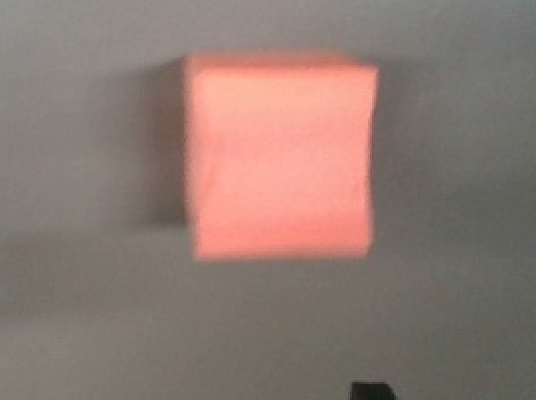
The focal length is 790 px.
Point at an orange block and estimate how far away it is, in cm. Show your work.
Location: (280, 122)
Opposite edges: (187, 155), (369, 155)
Size in pixels = 369 − 187 = 182 px
Actual size ≈ 5.9 cm
Distance = focal length × actual size / size in pixels = 790 × 5.9 / 182 = 25.6 cm
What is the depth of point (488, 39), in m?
0.305
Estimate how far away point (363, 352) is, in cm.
33.0
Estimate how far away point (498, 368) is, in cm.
33.2
